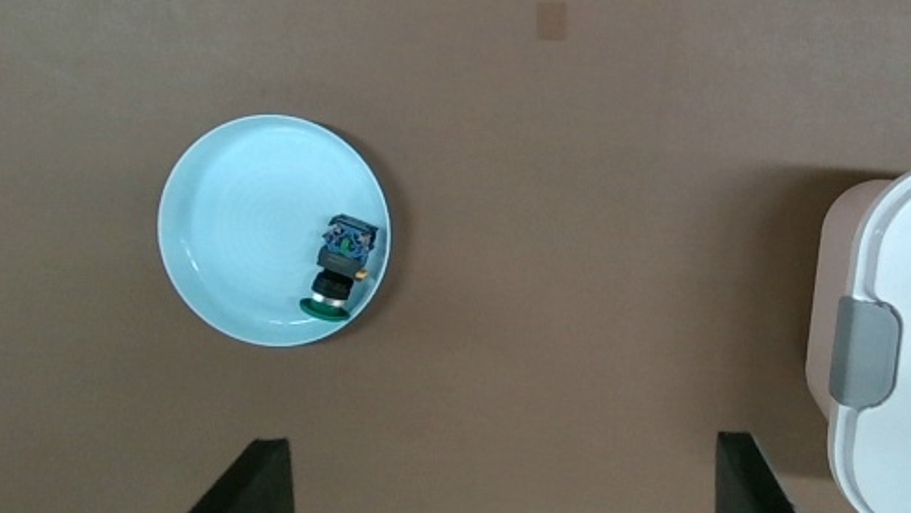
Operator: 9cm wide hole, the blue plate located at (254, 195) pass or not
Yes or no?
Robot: No.
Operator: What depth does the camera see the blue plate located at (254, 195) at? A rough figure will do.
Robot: Looks like 58cm.
